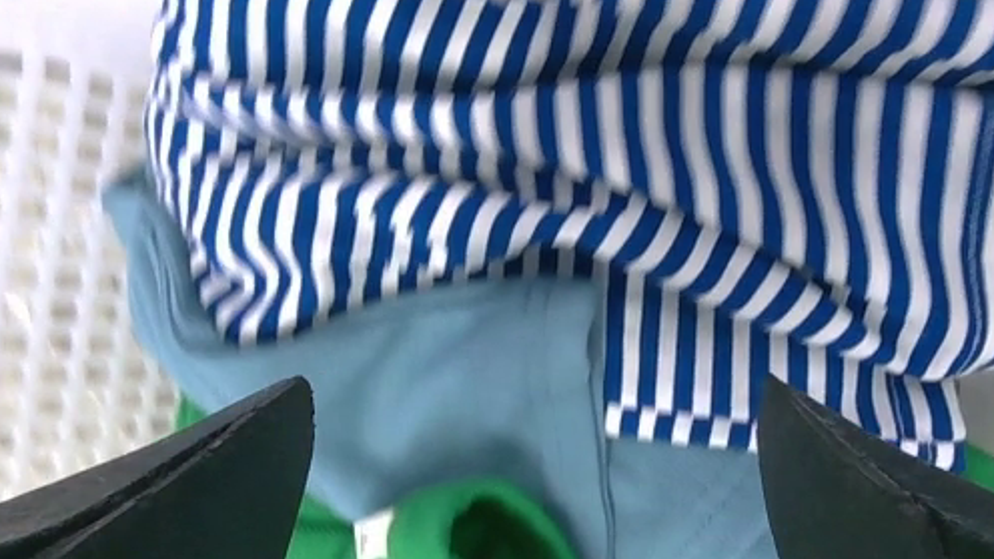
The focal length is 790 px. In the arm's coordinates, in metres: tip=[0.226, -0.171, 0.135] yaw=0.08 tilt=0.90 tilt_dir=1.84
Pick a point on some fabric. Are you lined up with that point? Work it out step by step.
Fabric: pixel (812, 179)
Spot straight below the gripper: (591, 379)
Error right in the image ≈ 0.054 m
Error up in the image ≈ 0.048 m
Image right, in the arm's axes = (cos(yaw), sin(yaw)) = (cos(0.08), sin(0.08)) = (0.997, 0.080)
Image up, in the arm's axes = (-sin(yaw), cos(yaw)) = (-0.080, 0.997)
Move = error right · image right + error up · image up = 0.054 · (0.997, 0.080) + 0.048 · (-0.080, 0.997) = (0.050, 0.052) m
Target = tip + move = (0.226, -0.171) + (0.050, 0.052) = (0.276, -0.119) m
Length of the move = √(0.050² + 0.052²) = 0.072 m
Lined up (within 0.02 m)? 0.072 ≥ 0.02, so no
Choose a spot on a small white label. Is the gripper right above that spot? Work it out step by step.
Small white label: pixel (371, 531)
Spot straight below the gripper: (591, 379)
Error right in the image ≈ -0.062 m
Error up in the image ≈ -0.043 m
Image right, in the arm's axes = (cos(yaw), sin(yaw)) = (cos(0.08), sin(0.08)) = (0.997, 0.080)
Image up, in the arm's axes = (-sin(yaw), cos(yaw)) = (-0.080, 0.997)
Move = error right · image right + error up · image up = -0.062 · (0.997, 0.080) + (-0.043) · (-0.080, 0.997) = (-0.058, -0.048) m
Target = tip + move = (0.226, -0.171) + (-0.058, -0.048) = (0.168, -0.219) m
Length of the move = √((-0.058)² + (-0.048)²) = 0.075 m
Lined up (within 0.02 m)? 0.075 ≥ 0.02, so no
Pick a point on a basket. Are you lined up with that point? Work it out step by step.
Basket: pixel (29, 385)
Spot straight below the gripper: (591, 379)
Error right in the image ≈ -0.177 m
Error up in the image ≈ -0.006 m
Image right, in the arm's axes = (cos(yaw), sin(yaw)) = (cos(0.08), sin(0.08)) = (0.997, 0.080)
Image up, in the arm's axes = (-sin(yaw), cos(yaw)) = (-0.080, 0.997)
Move = error right · image right + error up · image up = -0.177 · (0.997, 0.080) + (-0.006) · (-0.080, 0.997) = (-0.176, -0.020) m
Target = tip + move = (0.226, -0.171) + (-0.176, -0.020) = (0.050, -0.191) m
Length of the move = √((-0.176)² + (-0.020)²) = 0.177 m
Lined up (within 0.02 m)? 0.177 ≥ 0.02, so no
